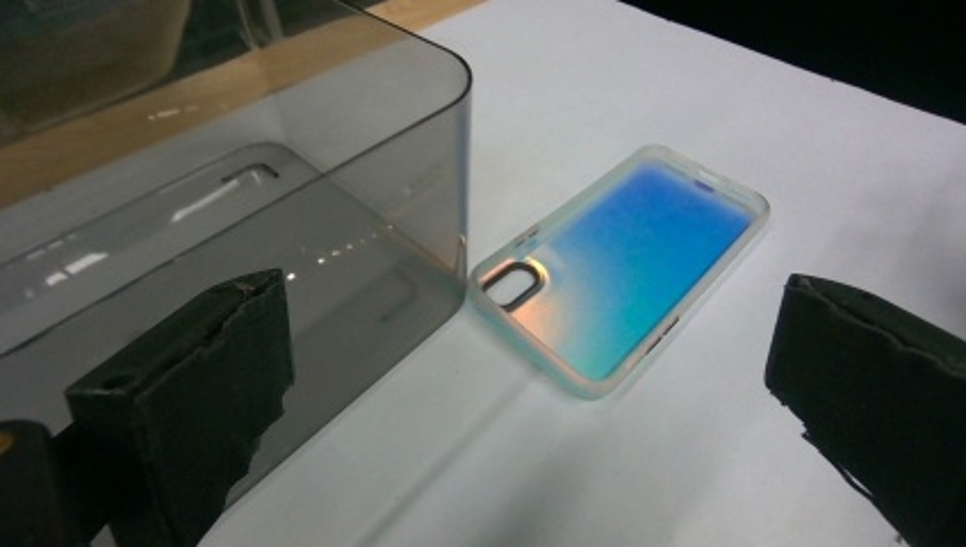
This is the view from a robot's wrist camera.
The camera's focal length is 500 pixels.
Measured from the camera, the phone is 217 mm away.
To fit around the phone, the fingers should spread 78 mm.
